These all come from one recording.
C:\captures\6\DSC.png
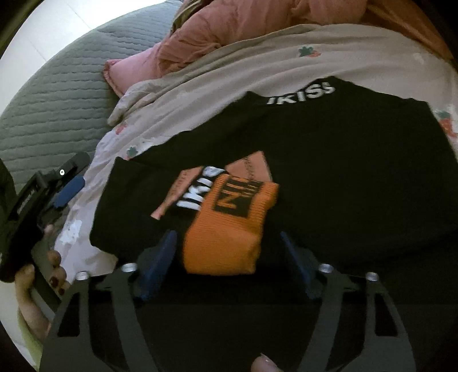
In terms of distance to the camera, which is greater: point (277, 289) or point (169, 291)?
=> Point (169, 291).
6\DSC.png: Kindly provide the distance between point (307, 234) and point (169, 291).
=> 12.4 cm.
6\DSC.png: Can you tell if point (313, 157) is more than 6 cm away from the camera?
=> Yes.
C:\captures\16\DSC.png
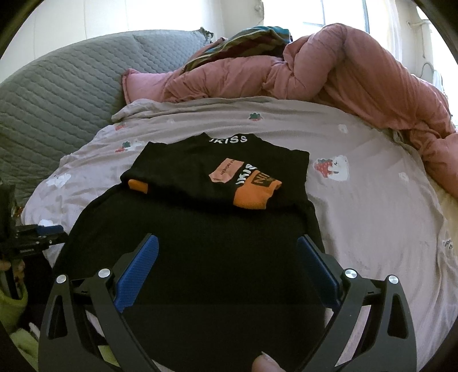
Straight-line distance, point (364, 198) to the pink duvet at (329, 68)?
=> 46.3 cm.
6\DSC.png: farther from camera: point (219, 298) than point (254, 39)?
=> No.
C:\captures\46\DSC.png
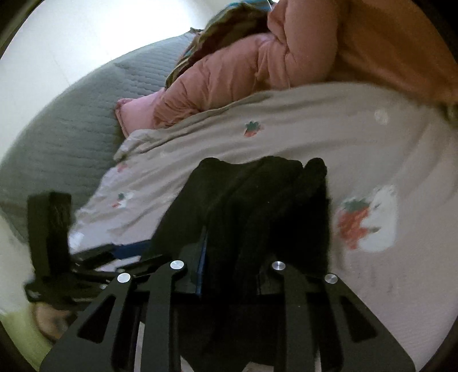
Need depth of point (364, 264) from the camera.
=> 12.5 cm.
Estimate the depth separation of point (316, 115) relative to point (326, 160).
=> 7.4 cm.
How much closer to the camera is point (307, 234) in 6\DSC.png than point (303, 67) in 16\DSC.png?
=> 34.4 cm.
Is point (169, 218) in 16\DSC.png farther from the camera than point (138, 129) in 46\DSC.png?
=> No.
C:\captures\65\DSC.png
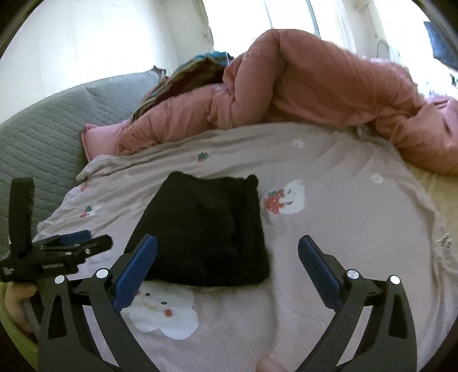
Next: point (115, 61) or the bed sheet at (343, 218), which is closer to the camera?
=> The bed sheet at (343, 218).
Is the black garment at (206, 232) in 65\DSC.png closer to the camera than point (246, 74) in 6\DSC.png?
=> Yes.
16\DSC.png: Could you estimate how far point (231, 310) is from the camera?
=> 14.7 cm.
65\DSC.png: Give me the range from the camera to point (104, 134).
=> 76.2 cm.
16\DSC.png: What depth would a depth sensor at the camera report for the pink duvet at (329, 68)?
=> 41.6 cm.
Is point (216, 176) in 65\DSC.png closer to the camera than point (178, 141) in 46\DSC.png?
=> Yes.
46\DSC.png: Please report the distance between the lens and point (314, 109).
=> 31.6 cm.
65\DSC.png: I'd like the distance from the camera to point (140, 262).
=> 8.3 cm.
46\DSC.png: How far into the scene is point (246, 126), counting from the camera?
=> 39.4 cm.
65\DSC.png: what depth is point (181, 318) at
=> 16.3 cm.
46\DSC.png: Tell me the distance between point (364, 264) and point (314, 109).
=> 31.5 cm.
